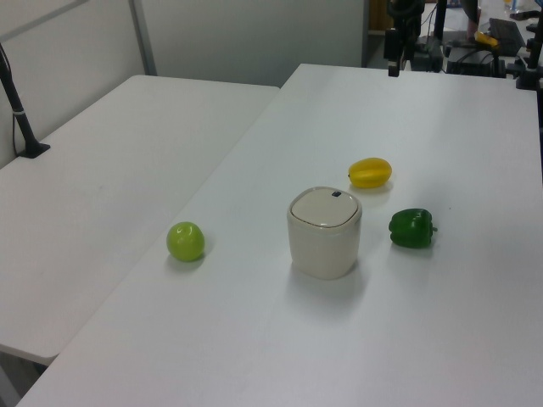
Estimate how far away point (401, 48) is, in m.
1.030
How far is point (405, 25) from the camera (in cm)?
101.9
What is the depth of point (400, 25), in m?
1.011
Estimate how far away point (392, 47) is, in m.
1.008
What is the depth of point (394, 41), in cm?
100.0
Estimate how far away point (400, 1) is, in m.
0.984
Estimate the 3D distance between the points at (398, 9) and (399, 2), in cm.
1.4
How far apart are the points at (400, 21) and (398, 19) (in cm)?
0.5
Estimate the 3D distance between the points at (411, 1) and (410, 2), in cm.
0.2
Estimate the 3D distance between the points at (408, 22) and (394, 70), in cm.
9.6
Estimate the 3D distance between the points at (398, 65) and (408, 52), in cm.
9.1
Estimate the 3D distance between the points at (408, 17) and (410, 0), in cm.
3.2
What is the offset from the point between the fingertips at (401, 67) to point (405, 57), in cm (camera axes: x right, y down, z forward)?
1.4, -3.0, 2.8
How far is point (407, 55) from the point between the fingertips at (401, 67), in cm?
4.3
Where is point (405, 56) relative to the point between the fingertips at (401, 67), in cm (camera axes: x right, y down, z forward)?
1.4, -3.1, 2.7
